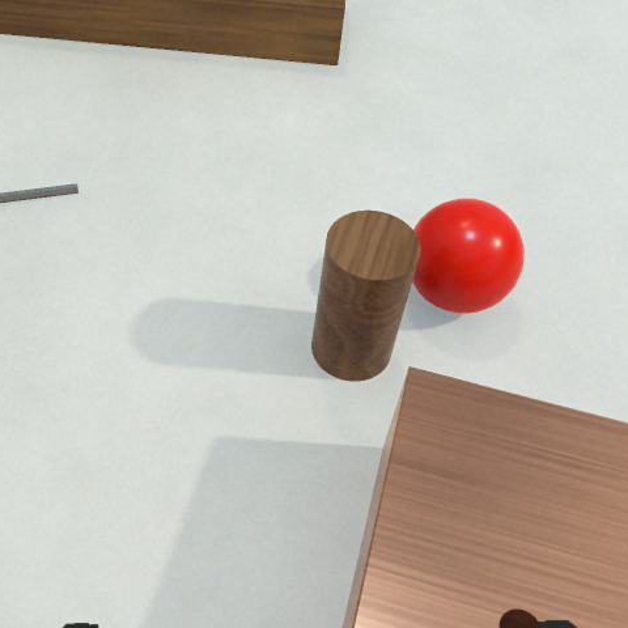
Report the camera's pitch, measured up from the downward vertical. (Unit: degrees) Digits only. 38
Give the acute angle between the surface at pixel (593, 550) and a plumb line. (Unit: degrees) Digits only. 90
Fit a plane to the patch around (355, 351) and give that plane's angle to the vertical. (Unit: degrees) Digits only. 0
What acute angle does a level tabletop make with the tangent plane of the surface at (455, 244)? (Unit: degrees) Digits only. 37
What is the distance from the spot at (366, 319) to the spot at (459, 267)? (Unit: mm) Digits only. 41
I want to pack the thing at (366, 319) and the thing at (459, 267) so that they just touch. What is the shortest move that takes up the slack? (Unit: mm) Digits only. 13
